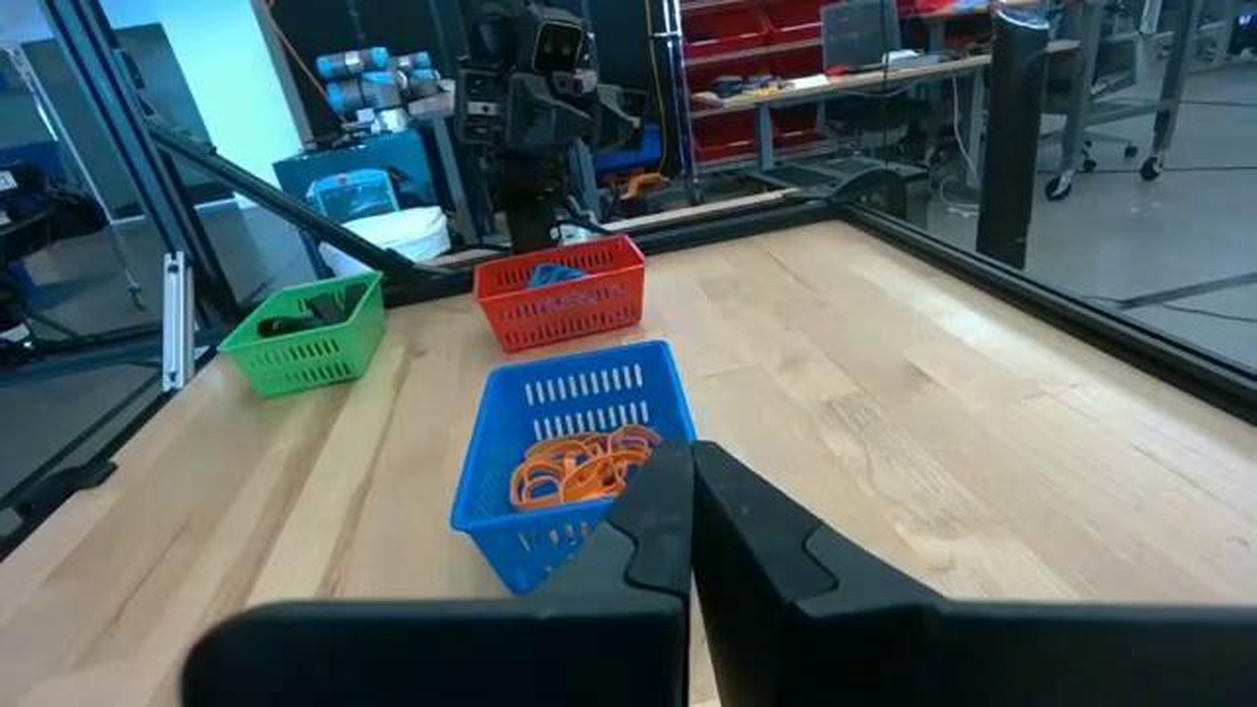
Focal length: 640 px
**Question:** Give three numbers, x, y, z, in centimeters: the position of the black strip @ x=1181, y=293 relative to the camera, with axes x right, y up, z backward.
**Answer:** 190.1, 22.9, -217.2

